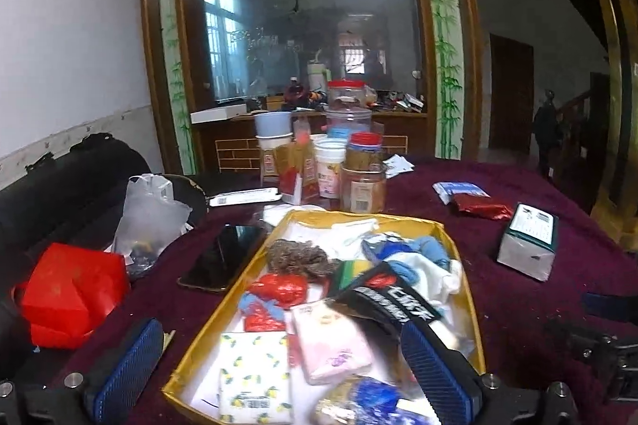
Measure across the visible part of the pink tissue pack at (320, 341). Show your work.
Actual size ≈ 5.6 cm
Endpoints: (297, 349), (361, 330)
Size in the image = sqrt((361 - 297)^2 + (349 - 330)^2) = 67 px
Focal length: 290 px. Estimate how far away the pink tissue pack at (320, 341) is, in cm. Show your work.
Distance = focal length * actual size / size in the image = 290 * 5.6 / 67 = 24.2 cm
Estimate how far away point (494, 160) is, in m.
3.194
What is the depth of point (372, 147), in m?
0.431
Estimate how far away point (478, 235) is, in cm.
39.0
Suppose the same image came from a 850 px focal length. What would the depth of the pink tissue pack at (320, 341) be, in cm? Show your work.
Distance = focal length * actual size / size in the image = 850 * 5.6 / 67 = 71.0 cm
